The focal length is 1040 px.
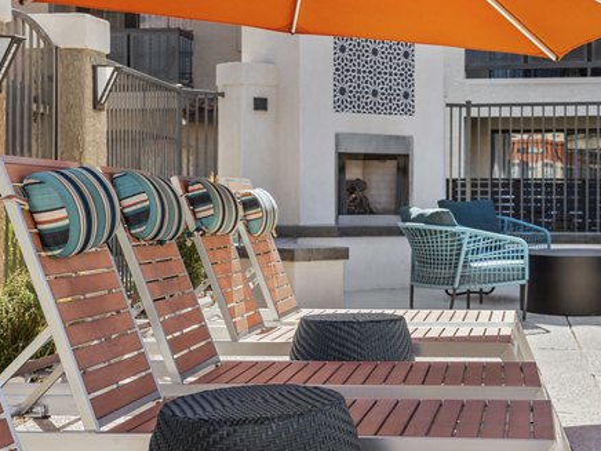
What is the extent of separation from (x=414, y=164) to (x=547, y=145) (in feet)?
26.9

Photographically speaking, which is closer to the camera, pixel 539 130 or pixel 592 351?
pixel 592 351

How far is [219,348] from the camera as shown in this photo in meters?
4.73

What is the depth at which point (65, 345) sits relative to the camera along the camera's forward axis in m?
3.06

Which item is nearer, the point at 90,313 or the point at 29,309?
the point at 90,313

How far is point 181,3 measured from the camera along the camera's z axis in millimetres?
5448

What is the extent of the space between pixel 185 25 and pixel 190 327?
17058mm

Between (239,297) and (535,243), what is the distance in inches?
290

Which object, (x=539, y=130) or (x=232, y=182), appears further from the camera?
(x=539, y=130)

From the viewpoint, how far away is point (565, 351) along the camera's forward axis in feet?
22.9

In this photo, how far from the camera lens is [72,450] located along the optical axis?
2.82 m

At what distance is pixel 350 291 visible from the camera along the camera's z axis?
11732mm

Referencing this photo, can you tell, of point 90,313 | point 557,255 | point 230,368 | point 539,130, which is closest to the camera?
point 90,313

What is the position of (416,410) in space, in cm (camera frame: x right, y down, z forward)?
(34, 54, 300)

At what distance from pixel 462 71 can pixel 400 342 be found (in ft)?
49.7

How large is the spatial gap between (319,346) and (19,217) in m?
1.59

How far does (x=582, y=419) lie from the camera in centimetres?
476

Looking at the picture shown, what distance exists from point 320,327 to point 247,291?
111 cm

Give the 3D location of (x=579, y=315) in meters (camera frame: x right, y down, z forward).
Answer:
(2.34, 0.75, 8.68)

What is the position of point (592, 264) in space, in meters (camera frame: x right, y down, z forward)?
(2.46, 0.33, 8.76)

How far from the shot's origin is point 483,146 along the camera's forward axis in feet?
68.0

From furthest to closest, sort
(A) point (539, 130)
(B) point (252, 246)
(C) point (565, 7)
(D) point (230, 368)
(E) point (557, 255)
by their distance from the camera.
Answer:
(A) point (539, 130)
(E) point (557, 255)
(B) point (252, 246)
(C) point (565, 7)
(D) point (230, 368)

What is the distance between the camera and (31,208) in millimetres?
3206
